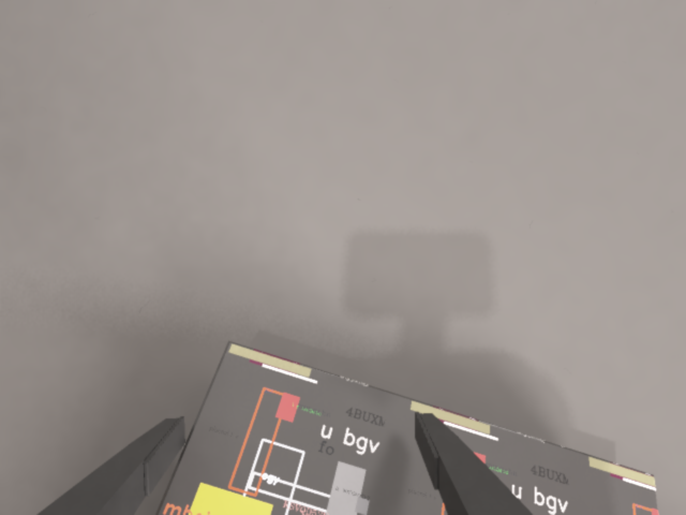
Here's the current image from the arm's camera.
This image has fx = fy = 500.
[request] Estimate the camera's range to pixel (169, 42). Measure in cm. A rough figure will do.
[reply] about 27 centimeters
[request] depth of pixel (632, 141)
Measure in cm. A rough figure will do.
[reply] about 30 centimeters
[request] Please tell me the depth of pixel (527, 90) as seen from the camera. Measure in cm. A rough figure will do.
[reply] about 31 centimeters
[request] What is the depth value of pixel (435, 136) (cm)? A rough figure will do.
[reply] about 27 centimeters
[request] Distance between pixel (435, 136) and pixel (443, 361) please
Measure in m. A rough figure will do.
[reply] about 0.13 meters
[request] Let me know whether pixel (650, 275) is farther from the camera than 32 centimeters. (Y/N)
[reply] N
